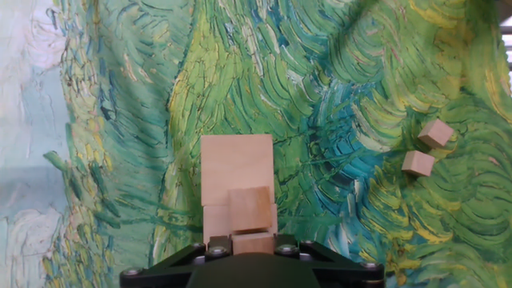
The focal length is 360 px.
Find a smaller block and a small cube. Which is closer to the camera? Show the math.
Smaller block: at (250, 200), depth: about 27.1 cm
Small cube: at (418, 162), depth: about 35.3 cm
Depths: 27.1 < 35.3
Closer to the camera: smaller block
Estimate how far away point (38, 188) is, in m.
0.344
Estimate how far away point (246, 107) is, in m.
0.367
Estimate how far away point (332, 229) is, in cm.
35.6
